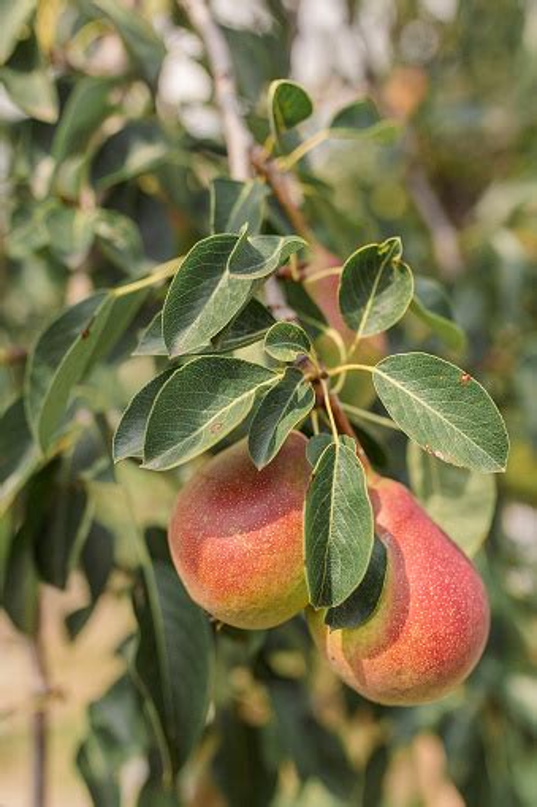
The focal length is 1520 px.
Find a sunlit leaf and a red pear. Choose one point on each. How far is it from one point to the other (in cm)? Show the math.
Sunlit leaf: at (336, 527), depth ≈ 53.1 cm
Red pear: at (412, 612), depth ≈ 55.5 cm
Gap across the image ≈ 4.4 cm
Depth gap = 55.5 − 53.1 = 2.4 cm
Distance = √(gap across the image² + depth gap²) = √(4.4² + 2.4²) = 5.0 cm
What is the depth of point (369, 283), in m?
0.593
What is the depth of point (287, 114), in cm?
66.0
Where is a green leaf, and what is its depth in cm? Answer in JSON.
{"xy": [173, 660], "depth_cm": 68.4}
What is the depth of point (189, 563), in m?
0.561
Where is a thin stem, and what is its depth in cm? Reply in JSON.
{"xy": [282, 194], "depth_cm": 67.4}
